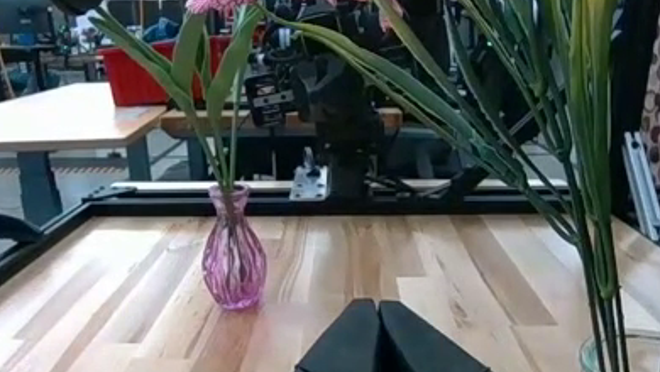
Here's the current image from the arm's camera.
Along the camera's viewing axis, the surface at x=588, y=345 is 7.5 inches out.
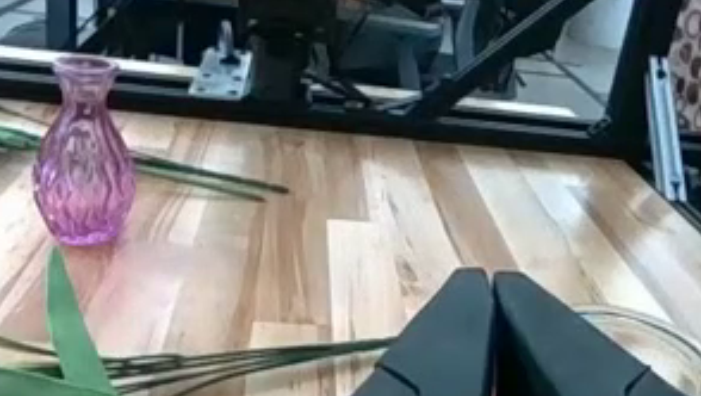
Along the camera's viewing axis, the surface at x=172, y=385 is 15.2 inches out.
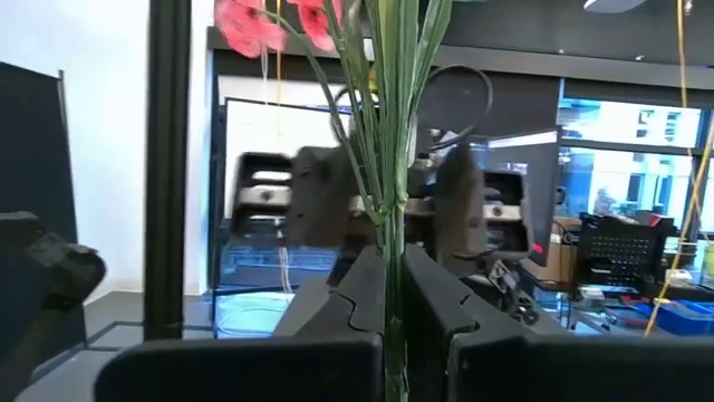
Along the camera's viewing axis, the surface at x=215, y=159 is 111.9 inches out.
